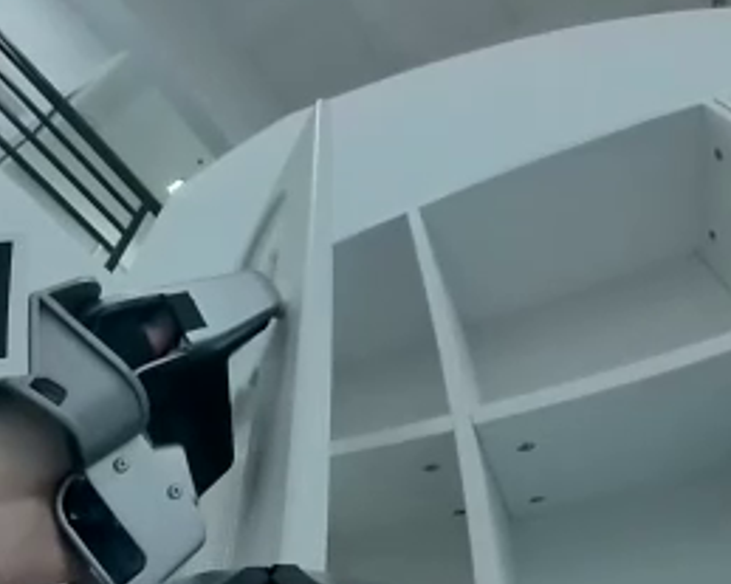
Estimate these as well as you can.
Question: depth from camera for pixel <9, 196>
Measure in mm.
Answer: Around 1282 mm

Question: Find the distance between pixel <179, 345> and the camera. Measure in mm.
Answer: Around 164 mm

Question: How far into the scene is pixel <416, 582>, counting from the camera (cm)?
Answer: Around 43.5 cm

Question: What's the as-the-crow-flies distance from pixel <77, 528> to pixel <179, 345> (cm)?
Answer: Around 8.3 cm

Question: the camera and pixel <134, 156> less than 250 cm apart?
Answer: No

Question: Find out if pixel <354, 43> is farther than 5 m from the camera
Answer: No

